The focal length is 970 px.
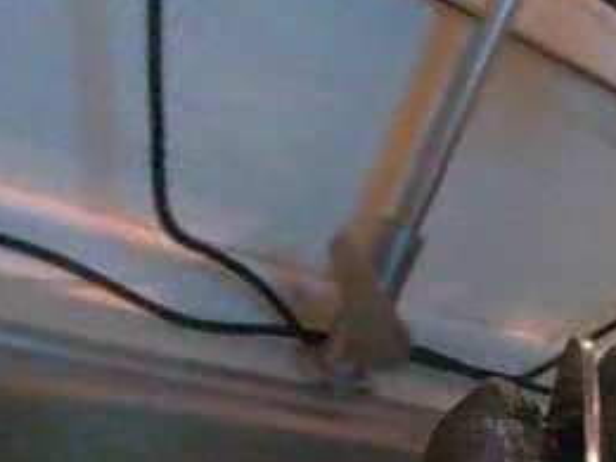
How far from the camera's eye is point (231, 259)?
46.9 cm

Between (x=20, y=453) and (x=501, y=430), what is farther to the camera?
(x=20, y=453)

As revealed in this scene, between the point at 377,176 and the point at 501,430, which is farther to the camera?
the point at 377,176

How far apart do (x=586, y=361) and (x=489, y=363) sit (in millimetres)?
499

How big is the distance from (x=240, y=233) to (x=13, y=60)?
0.127 metres

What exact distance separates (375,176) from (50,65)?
0.161 m

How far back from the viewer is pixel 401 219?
47.6 cm

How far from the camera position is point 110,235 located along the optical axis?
1.575ft

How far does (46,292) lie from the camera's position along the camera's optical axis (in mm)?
463

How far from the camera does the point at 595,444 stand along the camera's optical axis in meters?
0.077

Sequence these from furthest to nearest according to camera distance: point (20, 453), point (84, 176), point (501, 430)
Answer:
point (84, 176), point (20, 453), point (501, 430)

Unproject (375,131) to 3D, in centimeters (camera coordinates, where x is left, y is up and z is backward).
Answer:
(-3.6, 5.0, -50.5)

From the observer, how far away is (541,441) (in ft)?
0.263

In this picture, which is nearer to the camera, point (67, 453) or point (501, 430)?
point (501, 430)

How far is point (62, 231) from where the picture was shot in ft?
1.549

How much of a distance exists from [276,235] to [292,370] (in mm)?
70

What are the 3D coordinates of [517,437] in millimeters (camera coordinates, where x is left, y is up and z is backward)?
(-18, -18, -79)

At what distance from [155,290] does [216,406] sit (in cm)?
8.0

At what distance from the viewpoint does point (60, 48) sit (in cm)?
45.2

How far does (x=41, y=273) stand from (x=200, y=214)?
0.254 feet

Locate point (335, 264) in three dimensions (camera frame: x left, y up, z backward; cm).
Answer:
(-1.3, -1.6, -43.8)

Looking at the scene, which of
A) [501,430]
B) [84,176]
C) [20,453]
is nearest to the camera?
[501,430]

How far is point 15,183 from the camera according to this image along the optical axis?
0.469m
